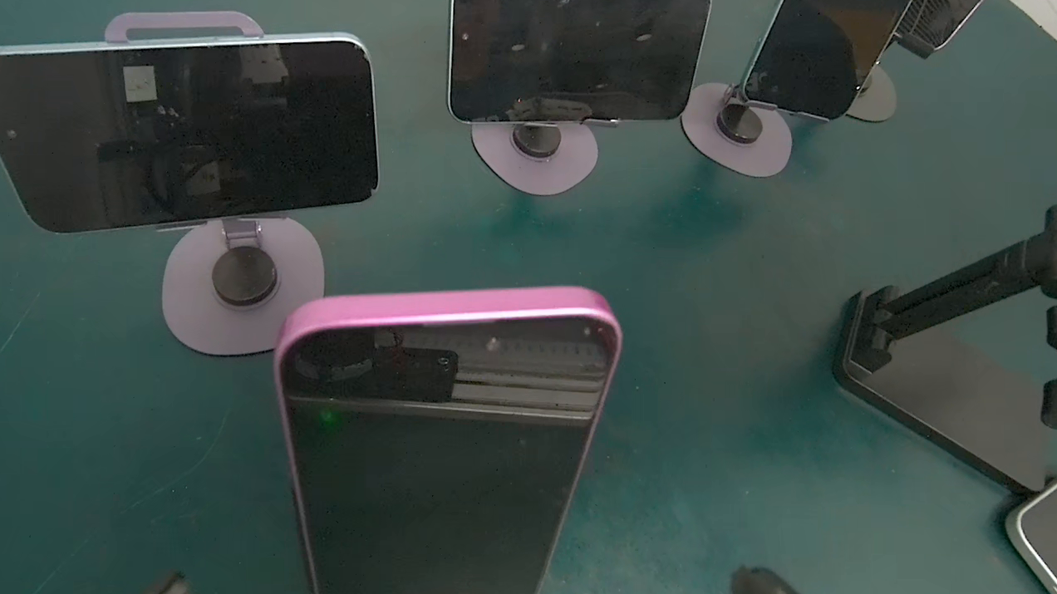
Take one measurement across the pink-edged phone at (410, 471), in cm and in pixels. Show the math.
True span ≈ 7.0 cm
Edges: (292, 477), (581, 464)
Apparent span = √((581 − 292)² + (477 − 464)²) = 289 px
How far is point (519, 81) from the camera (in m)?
0.307
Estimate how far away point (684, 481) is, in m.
0.286
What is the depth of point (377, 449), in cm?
12.6
